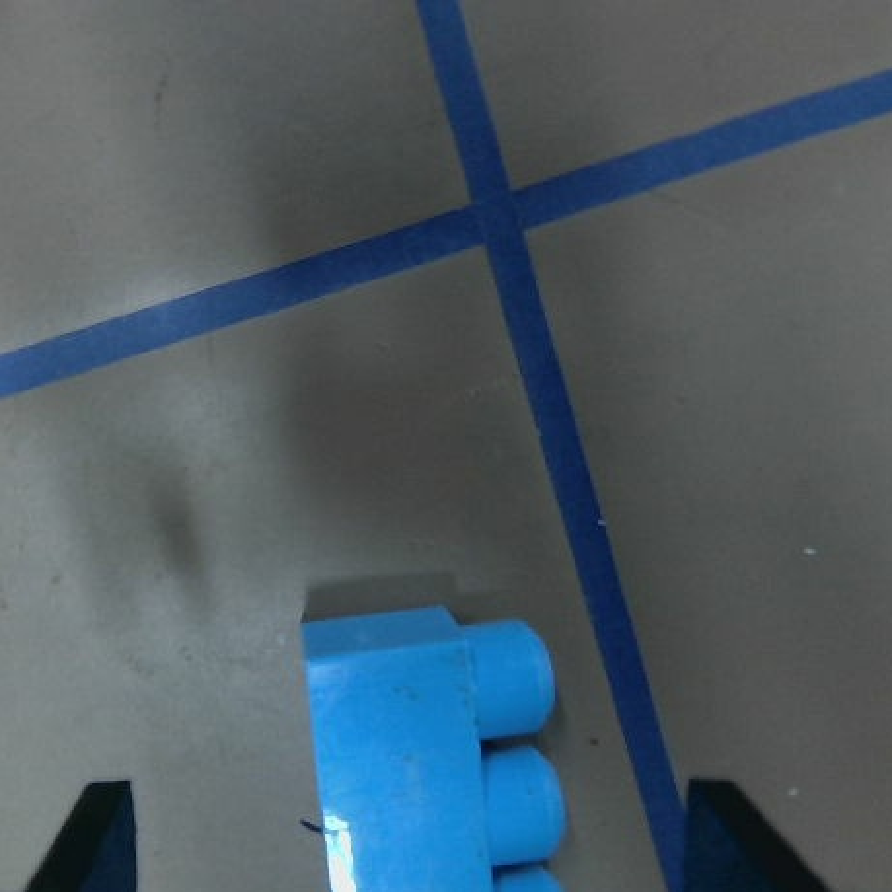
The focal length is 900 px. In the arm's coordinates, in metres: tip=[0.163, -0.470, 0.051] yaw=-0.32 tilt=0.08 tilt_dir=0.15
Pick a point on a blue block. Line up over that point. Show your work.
Blue block: at (443, 826)
Going straight down, the gripper lands at: (391, 717)
Gap right in the image ≈ 0.012 m
Gap up in the image ≈ -0.026 m
Image right, in the arm's axes = (cos(yaw), sin(yaw)) = (cos(-0.32), sin(-0.32)) = (0.949, -0.315)
Image up, in the arm's axes = (-sin(yaw), cos(yaw)) = (0.315, 0.949)
Move = gap right × image right + gap up × image up = 0.012 × (0.949, -0.315) + (-0.026) × (0.315, 0.949) = (0.003, -0.028) m
Target = tip + move = (0.163, -0.470) + (0.003, -0.028) = (0.166, -0.498) m
Length of the move = √(0.003² + (-0.028)²) = 0.028 m
Lined up already (within 0.02 m)? 0.028 ≥ 0.02, so no
